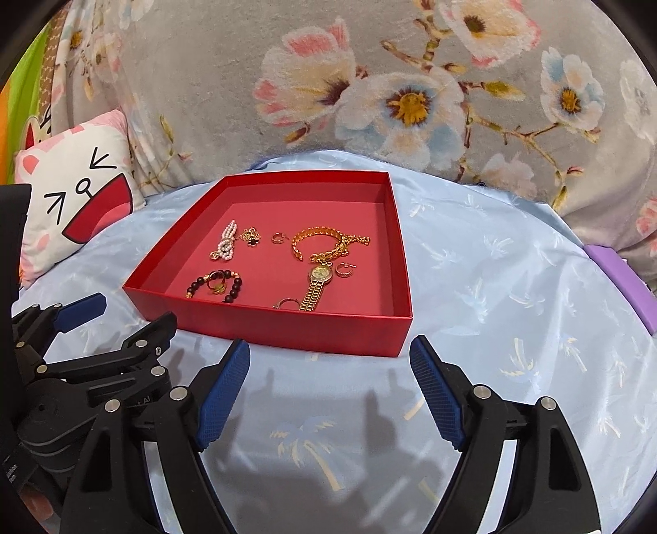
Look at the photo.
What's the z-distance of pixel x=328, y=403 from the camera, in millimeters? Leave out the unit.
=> 150
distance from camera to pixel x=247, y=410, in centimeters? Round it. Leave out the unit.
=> 14
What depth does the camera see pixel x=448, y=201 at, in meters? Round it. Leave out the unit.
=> 0.33
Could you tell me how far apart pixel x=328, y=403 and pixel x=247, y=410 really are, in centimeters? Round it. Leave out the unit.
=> 5
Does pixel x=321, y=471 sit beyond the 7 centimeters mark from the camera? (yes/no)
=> yes
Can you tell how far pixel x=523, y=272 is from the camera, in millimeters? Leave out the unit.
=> 244
